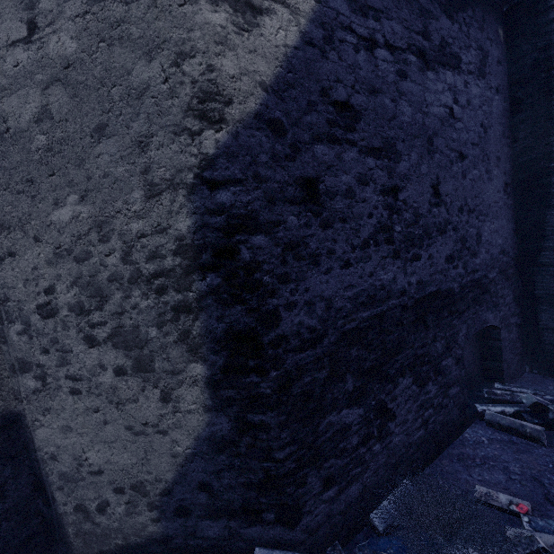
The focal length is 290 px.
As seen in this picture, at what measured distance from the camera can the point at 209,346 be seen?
2763mm

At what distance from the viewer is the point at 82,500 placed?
3.25 meters

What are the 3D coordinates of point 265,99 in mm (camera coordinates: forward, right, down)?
(2734, -111, -1686)

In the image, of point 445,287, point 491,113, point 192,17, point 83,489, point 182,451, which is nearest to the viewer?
point 192,17

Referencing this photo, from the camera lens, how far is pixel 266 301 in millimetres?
2707

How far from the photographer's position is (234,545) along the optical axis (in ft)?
9.74

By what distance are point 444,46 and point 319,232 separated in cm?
381

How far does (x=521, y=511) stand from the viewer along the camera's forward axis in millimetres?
3193

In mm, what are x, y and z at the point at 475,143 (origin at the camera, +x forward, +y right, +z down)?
(4774, 3263, -2199)

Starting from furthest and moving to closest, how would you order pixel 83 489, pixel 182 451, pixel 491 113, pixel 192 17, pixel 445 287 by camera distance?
pixel 491 113 > pixel 445 287 > pixel 83 489 > pixel 182 451 > pixel 192 17

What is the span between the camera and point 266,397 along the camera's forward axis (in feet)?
8.94

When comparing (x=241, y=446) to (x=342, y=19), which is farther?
(x=342, y=19)

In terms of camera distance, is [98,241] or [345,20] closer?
[98,241]

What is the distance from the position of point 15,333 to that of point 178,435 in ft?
7.03

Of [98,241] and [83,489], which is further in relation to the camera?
[83,489]

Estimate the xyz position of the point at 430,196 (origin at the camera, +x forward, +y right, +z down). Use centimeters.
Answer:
(408, 216, -114)

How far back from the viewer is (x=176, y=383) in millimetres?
2872

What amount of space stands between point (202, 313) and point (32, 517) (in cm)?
329

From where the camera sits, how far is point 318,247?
120 inches

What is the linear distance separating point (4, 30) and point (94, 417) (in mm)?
3976

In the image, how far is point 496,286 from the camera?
208 inches

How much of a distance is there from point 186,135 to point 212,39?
0.81m

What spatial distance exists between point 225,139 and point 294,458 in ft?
10.1
